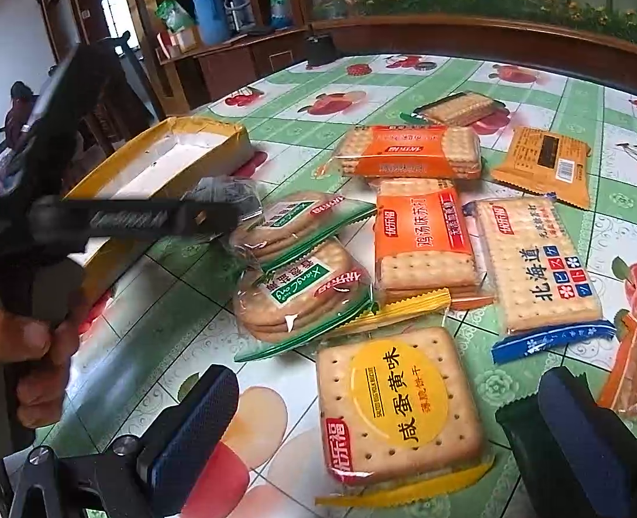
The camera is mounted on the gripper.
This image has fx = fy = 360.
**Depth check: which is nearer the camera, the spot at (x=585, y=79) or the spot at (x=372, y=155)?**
spot at (x=372, y=155)

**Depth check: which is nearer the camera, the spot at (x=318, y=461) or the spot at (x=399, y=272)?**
spot at (x=318, y=461)

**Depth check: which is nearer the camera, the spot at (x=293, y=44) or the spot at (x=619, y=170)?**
spot at (x=619, y=170)

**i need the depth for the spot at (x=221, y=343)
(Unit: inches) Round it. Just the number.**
8

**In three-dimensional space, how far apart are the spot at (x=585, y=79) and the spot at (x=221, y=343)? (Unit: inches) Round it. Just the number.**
24

